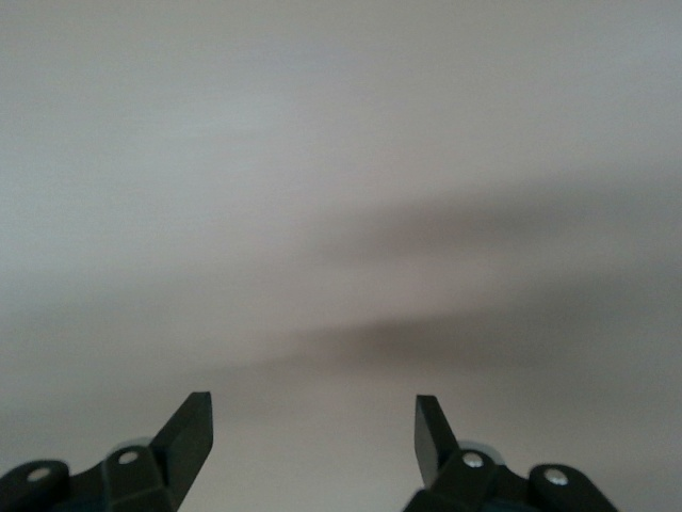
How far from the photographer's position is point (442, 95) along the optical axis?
226mm

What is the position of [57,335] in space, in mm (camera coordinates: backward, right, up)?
(-278, -195, -53)

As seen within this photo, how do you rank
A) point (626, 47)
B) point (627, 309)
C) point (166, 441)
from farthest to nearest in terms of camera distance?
1. point (627, 309)
2. point (626, 47)
3. point (166, 441)

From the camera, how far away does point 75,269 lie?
26.7 centimetres

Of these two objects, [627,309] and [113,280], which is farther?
[113,280]

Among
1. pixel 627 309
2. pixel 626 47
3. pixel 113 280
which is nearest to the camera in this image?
pixel 626 47

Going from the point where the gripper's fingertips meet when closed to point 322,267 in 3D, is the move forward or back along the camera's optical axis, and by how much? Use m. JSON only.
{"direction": "forward", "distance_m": 0.088}

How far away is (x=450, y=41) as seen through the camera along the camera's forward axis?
220mm

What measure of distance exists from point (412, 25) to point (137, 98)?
0.535ft

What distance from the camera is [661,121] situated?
218 millimetres

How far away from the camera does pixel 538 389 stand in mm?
254

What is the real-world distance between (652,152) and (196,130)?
25.6cm

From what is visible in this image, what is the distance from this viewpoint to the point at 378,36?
223mm

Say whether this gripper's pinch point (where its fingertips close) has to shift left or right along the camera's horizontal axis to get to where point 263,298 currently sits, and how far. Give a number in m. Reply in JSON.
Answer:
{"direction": "left", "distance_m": 0.039}

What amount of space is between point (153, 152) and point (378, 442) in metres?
0.232

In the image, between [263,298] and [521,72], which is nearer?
[521,72]

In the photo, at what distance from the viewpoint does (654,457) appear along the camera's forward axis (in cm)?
25.5

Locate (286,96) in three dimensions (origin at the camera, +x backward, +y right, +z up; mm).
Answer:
(-234, -33, 91)

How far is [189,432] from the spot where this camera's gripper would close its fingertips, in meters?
0.051

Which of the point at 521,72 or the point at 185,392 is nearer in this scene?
the point at 521,72

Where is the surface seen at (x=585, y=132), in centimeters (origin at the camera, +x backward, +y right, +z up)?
(-22.3, 13.2, 6.8)

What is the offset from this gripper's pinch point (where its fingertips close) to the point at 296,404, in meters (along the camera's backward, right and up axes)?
(-0.107, -0.020, -0.037)

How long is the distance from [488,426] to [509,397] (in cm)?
2.4

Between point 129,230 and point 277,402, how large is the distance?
14.6 cm

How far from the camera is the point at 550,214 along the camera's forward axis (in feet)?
0.765

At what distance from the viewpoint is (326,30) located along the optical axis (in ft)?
0.737

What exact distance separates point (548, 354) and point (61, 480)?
0.801ft
